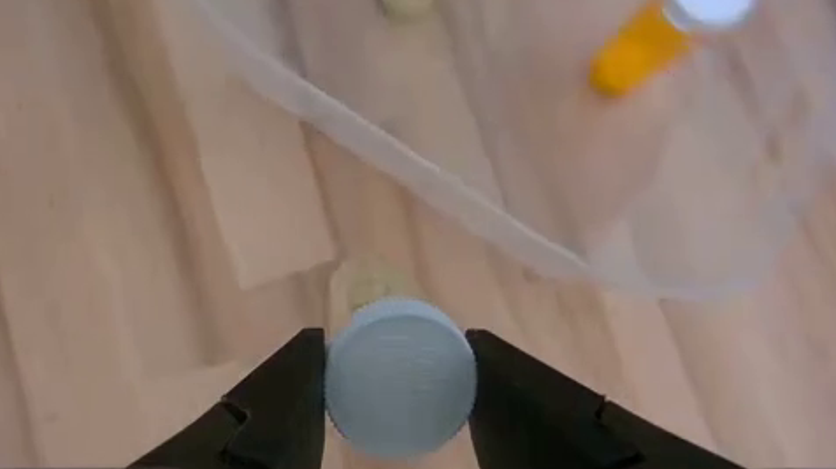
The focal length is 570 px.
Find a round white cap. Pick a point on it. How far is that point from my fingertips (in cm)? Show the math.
Where the fingertips would meet: at (404, 352), depth ≈ 10.9 cm
Round white cap: at (399, 375), depth ≈ 9.1 cm
Ahead = object depth - fingertip depth = 9.1 - 10.9 = -1.8 cm
Right of the fingertips ≈ -0.2 cm
Down from the fingertips ≈ 0.1 cm
Total distance = √(ahead² + right² + down²) = √((-1.8)² + (-0.2)² + 0.1²) = 1.8 cm
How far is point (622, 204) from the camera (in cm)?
23.3
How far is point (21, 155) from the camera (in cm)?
23.6
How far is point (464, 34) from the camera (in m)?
0.240
